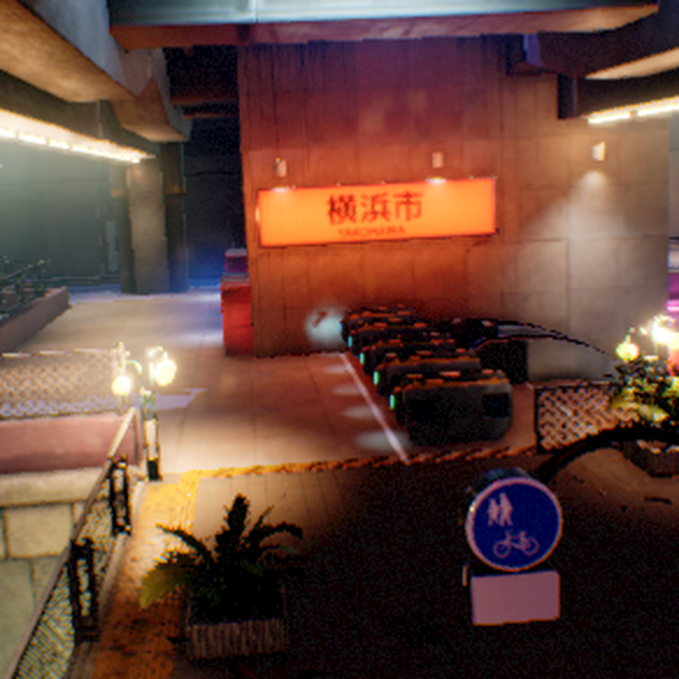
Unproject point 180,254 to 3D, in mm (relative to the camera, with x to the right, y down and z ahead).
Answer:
(-7443, -4039, 33809)

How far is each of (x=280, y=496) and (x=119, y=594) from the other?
3.27 metres

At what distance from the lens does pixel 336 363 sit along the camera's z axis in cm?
2009

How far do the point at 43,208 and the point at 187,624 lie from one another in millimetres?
42208

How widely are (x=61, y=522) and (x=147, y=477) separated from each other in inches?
74.2

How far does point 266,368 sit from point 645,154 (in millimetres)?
12456

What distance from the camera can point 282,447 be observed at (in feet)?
46.3

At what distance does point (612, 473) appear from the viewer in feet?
41.2

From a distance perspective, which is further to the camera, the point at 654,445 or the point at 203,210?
the point at 203,210

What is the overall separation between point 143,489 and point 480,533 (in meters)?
9.05

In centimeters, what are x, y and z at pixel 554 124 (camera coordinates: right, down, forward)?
(605, -618, 2105)

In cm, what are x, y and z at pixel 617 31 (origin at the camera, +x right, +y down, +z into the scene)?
(543, -611, 1451)

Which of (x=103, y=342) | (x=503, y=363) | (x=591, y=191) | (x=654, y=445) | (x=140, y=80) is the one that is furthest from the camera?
(x=103, y=342)

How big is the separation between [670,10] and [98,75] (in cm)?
981

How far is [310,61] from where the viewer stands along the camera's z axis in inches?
778

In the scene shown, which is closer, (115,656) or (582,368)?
(115,656)

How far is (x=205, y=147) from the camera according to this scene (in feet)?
144

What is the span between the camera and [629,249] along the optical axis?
2213 cm

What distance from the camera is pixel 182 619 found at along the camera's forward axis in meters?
8.79

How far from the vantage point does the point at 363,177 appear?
20.6 meters

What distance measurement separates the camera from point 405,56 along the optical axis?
2009 cm

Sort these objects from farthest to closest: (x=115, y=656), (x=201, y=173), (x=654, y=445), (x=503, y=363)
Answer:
1. (x=201, y=173)
2. (x=503, y=363)
3. (x=654, y=445)
4. (x=115, y=656)

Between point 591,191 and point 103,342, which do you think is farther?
point 103,342
